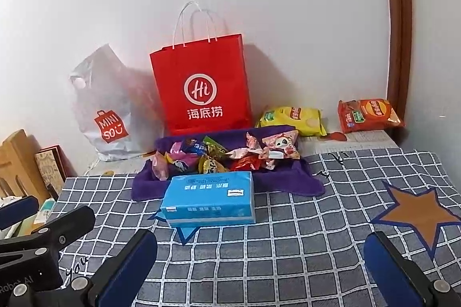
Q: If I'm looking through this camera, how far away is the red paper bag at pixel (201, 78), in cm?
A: 57.2 centimetres.
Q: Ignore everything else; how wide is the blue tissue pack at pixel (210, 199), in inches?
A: Somewhere near 3.6 inches.
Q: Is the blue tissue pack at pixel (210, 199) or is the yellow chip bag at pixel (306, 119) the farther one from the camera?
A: Looks like the yellow chip bag.
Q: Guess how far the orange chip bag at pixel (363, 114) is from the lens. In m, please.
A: About 0.660 metres from the camera.
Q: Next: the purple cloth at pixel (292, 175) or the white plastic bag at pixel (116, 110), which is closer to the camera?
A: The purple cloth is in front.
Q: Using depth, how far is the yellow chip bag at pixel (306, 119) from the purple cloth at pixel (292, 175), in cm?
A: Around 25.0 centimetres, point to point.
